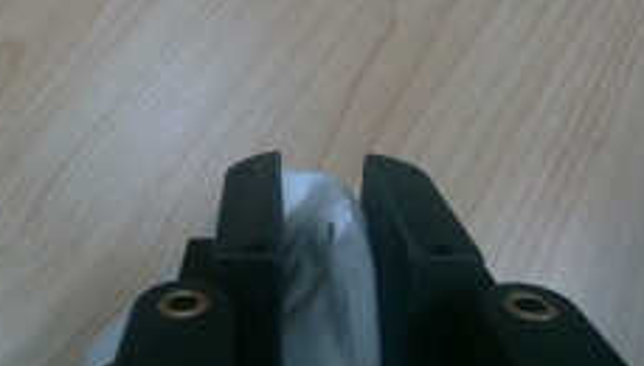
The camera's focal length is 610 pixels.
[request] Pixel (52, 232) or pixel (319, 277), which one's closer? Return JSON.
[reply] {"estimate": "pixel (319, 277)"}
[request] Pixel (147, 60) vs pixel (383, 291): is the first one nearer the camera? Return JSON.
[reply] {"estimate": false}
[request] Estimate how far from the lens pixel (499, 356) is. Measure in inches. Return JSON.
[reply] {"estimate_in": 2.6}
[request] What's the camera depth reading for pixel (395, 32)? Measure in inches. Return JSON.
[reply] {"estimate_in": 8.7}
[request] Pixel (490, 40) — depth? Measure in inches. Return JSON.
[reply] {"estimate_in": 9.0}
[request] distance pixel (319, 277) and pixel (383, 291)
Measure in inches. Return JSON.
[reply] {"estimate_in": 0.5}
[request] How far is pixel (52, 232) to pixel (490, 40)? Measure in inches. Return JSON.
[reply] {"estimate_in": 6.5}
